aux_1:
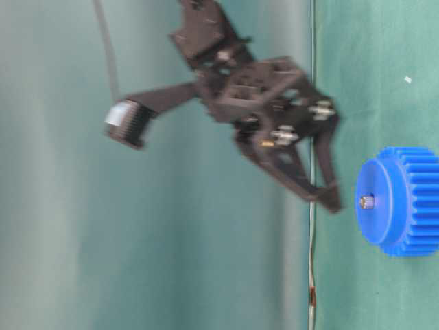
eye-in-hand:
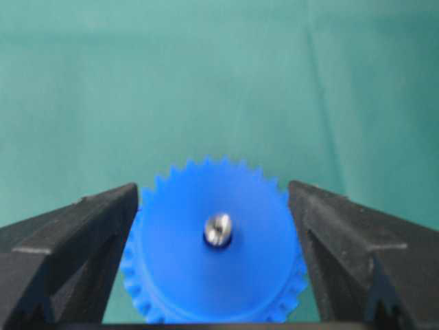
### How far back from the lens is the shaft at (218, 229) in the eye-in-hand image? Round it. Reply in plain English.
The range from the camera to the shaft at (218, 229) in the eye-in-hand image is 0.18 meters.

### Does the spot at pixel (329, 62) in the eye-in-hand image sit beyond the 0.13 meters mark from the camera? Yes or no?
Yes

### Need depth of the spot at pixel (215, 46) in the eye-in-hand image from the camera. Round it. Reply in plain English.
The spot at pixel (215, 46) in the eye-in-hand image is at a depth of 0.26 meters.

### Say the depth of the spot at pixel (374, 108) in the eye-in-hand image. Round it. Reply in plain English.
The camera sees the spot at pixel (374, 108) in the eye-in-hand image at a depth of 0.25 meters.

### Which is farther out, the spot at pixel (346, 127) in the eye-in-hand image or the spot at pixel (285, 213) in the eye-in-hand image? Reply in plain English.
Looking at the spot at pixel (346, 127) in the eye-in-hand image and the spot at pixel (285, 213) in the eye-in-hand image, the one further back is the spot at pixel (346, 127) in the eye-in-hand image.

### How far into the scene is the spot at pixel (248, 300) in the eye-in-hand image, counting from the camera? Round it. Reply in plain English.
Judging by eye, the spot at pixel (248, 300) in the eye-in-hand image is 0.17 meters from the camera.

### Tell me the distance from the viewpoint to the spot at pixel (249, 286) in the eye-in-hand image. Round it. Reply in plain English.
The camera's distance to the spot at pixel (249, 286) in the eye-in-hand image comes out to 0.18 meters.

